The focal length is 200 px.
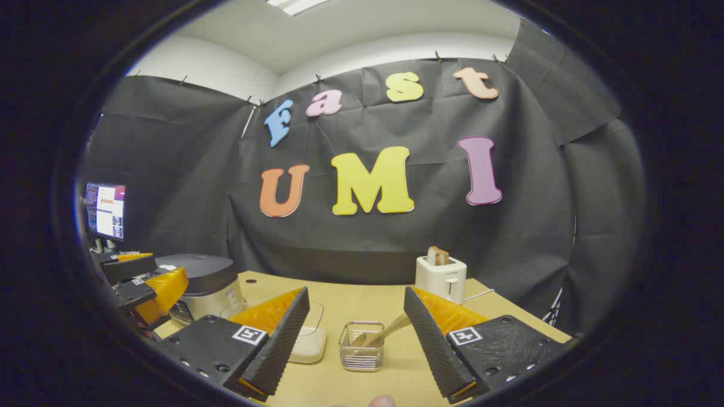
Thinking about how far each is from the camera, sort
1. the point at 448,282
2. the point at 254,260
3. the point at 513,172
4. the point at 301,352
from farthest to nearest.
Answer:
1. the point at 254,260
2. the point at 513,172
3. the point at 448,282
4. the point at 301,352

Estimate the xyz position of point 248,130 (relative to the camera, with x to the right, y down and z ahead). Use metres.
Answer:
(-0.864, -0.665, 1.231)

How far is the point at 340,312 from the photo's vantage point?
51.6 cm

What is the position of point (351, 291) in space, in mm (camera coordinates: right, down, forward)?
(-39, 394, 705)

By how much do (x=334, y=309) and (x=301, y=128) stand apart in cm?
105.2

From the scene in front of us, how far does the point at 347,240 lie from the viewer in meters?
0.791

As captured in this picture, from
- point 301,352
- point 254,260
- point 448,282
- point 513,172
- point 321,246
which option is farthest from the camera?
point 254,260

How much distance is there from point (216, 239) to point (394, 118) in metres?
1.301

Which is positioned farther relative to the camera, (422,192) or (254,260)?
(254,260)

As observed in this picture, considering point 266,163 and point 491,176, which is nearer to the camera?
point 491,176

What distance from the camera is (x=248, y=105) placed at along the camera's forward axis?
127.2cm

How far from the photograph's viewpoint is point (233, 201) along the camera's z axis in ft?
3.485

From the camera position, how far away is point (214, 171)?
3.403 feet

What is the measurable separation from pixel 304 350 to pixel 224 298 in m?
0.211

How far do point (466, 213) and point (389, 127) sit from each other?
52.6 centimetres

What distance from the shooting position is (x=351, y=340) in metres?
0.279

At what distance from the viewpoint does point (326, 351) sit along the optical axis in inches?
11.64

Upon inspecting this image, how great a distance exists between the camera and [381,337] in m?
0.241

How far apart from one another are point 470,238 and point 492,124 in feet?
1.811

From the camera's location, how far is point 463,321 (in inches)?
3.10

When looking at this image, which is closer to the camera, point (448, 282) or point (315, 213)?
point (448, 282)

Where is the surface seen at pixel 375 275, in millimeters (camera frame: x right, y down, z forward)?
(60, 332, 754)

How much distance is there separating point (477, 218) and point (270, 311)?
2.391 ft
